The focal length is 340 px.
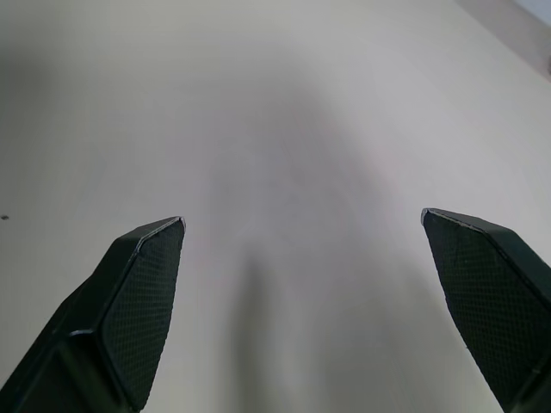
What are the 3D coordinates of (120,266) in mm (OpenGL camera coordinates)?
(-30, -12, -66)

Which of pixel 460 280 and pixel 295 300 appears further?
pixel 295 300

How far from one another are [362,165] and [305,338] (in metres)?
0.113

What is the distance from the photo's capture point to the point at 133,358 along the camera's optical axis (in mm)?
66

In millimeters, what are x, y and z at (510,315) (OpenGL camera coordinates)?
(46, -21, -65)

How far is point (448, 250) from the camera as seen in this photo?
0.288 feet

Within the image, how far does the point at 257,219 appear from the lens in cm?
16.9

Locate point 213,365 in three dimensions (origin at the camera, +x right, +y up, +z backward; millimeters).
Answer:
(-21, -58, -123)

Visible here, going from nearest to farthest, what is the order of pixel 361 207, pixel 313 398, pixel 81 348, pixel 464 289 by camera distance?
pixel 81 348
pixel 464 289
pixel 313 398
pixel 361 207

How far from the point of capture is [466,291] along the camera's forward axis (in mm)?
79

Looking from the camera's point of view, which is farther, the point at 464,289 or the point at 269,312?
the point at 269,312

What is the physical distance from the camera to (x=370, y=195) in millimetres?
191

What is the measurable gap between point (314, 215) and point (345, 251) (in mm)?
25

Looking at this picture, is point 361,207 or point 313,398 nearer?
point 313,398

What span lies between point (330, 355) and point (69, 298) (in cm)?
10.2

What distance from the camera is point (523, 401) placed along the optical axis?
0.203 feet

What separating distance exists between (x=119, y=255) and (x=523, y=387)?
8.1cm

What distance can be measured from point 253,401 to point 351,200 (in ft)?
0.364

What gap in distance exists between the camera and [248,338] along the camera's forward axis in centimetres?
13.3

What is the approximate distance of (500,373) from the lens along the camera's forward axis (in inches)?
2.65

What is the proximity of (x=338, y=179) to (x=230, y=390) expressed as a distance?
0.404 ft

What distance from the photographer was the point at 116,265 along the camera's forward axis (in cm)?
6.7

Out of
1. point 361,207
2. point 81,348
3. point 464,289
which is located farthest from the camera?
point 361,207
